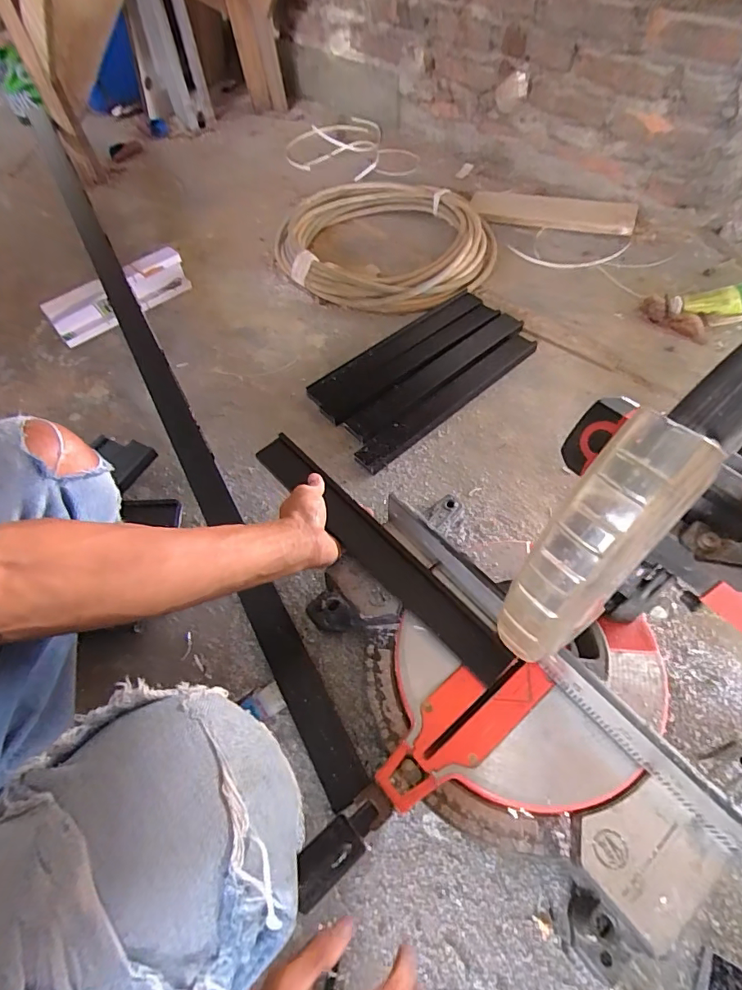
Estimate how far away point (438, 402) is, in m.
0.805
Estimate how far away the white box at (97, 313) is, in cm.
99.0
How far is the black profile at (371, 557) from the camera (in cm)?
56.6
